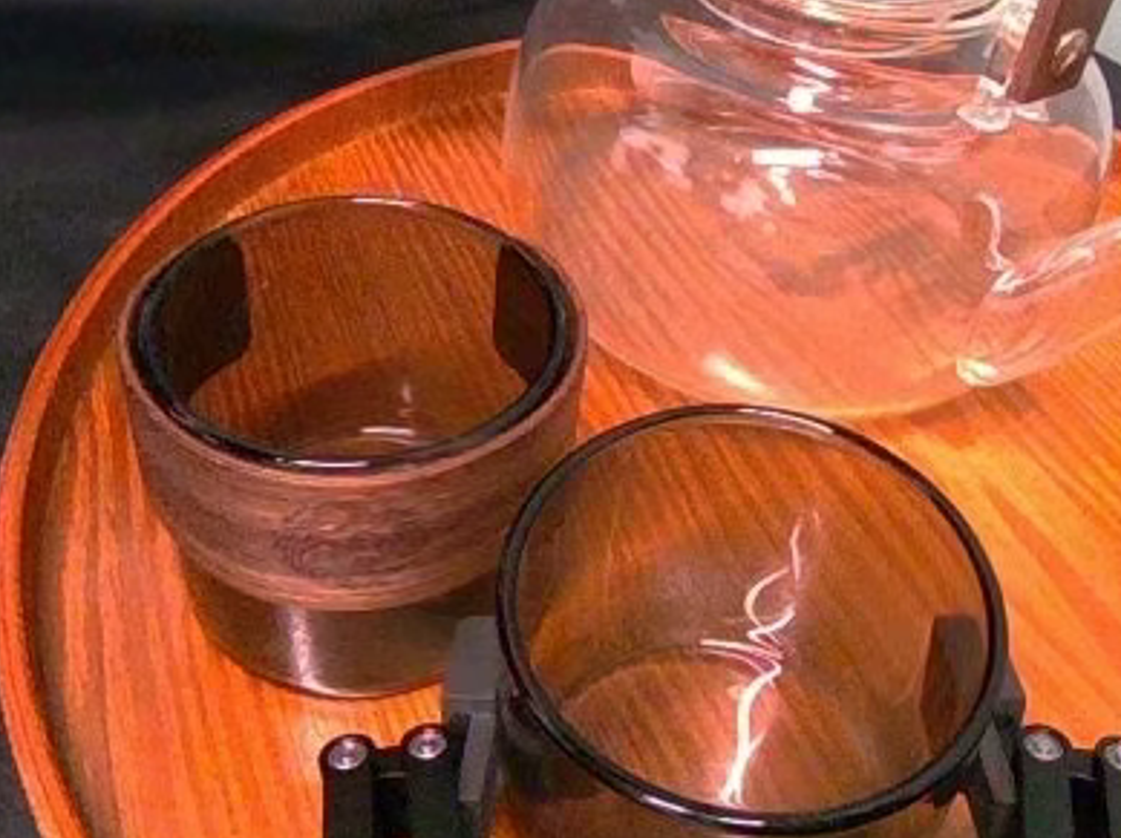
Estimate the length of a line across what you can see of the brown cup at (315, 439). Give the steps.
True span: about 8.2 cm
Opposite edges: (214, 637), (437, 204)
Span in the image = sqrt((437 - 214)^2 + (637 - 204)^2) = 487 px
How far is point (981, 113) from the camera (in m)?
0.22
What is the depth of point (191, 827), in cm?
16.9
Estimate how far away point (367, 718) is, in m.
0.19
